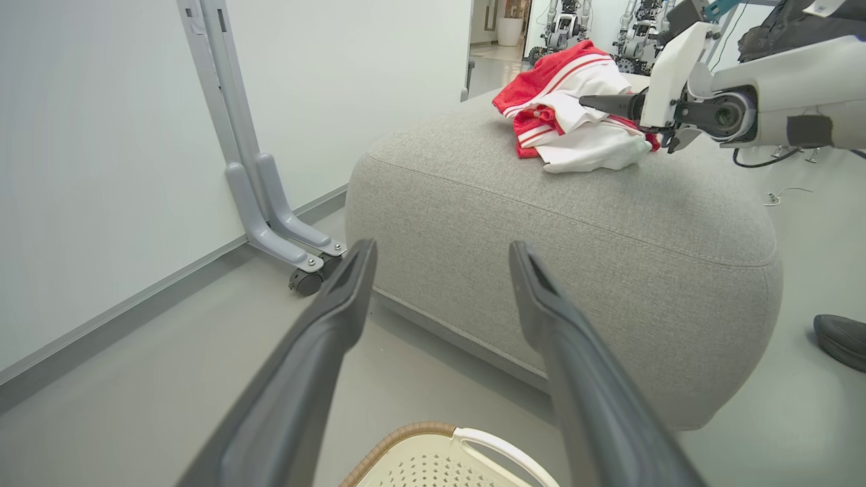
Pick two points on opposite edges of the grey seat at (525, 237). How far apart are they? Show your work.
Real size: about 52.0 cm
Edges: (348, 184), (778, 314)
Size in the image = sqrt((778 - 348)^2 + (314 - 184)^2) = 449 px
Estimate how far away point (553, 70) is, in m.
0.423
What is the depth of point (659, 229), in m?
0.325
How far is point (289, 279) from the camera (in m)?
0.716
